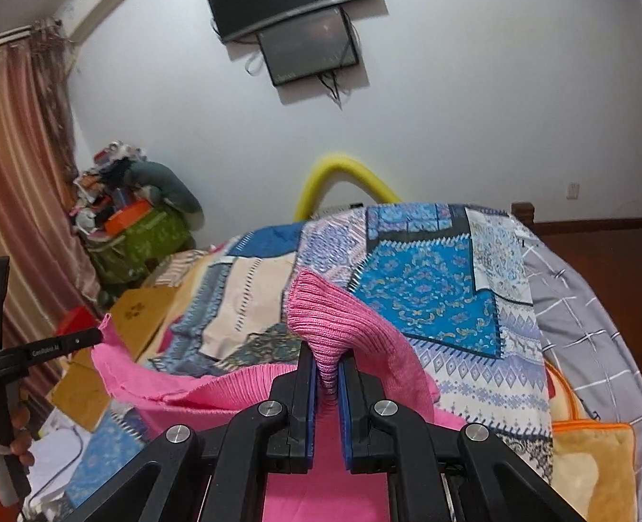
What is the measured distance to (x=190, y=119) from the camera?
135.6 centimetres

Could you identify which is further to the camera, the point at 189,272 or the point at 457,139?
the point at 457,139

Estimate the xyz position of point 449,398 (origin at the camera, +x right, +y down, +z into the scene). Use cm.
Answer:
(14.6, 15.3, 28.1)

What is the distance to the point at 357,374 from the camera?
0.319 ft

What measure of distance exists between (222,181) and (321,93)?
729 mm

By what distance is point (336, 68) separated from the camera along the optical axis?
105.3 centimetres

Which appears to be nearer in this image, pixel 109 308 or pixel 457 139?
pixel 457 139

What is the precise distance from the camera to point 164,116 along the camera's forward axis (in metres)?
1.359

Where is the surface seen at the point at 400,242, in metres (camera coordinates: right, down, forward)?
(0.159, -0.039, 0.575)

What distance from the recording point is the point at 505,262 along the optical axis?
0.469m

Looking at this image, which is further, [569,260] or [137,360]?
[569,260]

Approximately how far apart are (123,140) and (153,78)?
0.490 meters

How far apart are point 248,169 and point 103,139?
3.917 feet

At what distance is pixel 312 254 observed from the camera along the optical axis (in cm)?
64.3

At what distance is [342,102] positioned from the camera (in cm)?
119.4

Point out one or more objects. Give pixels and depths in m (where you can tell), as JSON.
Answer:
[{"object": "wall TV", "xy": [293, 12]}, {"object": "cardigan", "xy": [216, 388], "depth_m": 0.138}]

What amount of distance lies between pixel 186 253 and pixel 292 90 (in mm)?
870

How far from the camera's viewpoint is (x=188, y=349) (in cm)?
54.8
